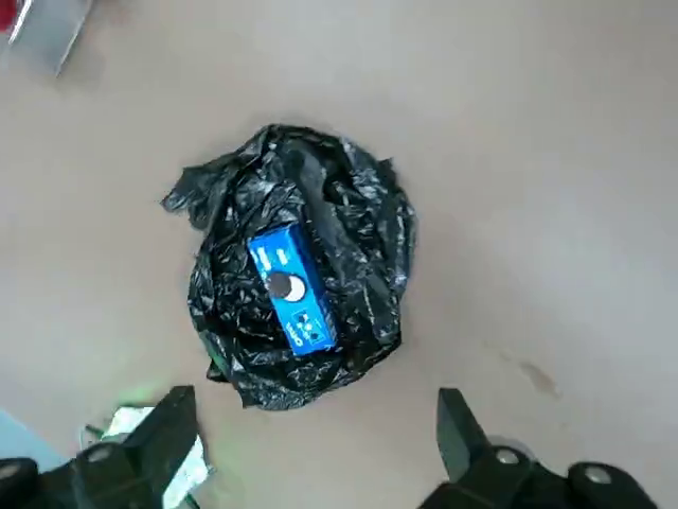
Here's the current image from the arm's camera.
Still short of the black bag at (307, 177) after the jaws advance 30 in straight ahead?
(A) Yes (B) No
B
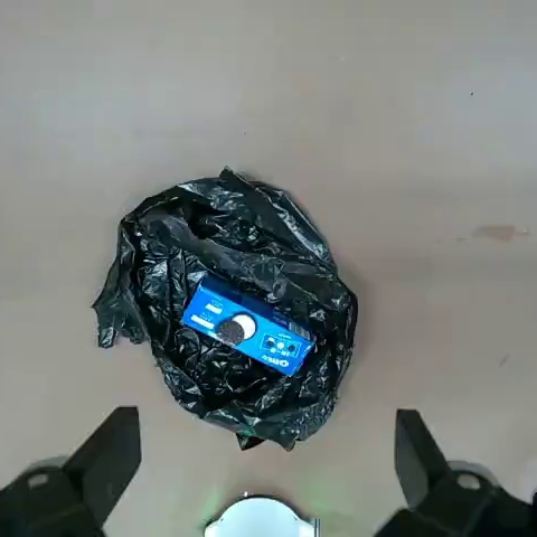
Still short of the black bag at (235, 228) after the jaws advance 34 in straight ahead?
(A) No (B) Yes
A
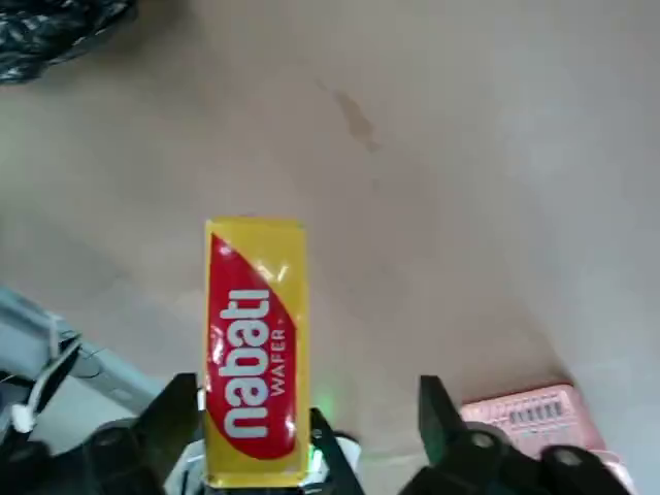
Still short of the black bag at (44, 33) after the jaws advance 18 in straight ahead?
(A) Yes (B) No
B
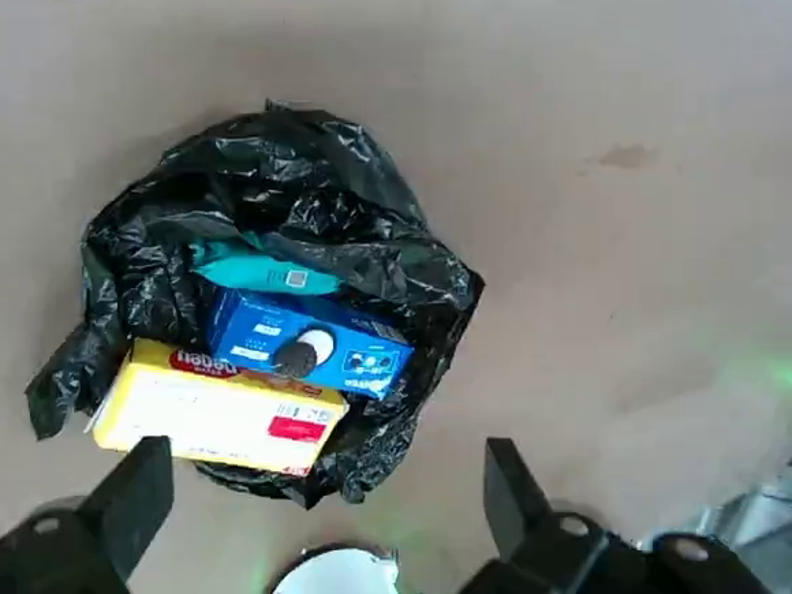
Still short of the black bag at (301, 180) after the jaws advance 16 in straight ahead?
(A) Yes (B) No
B
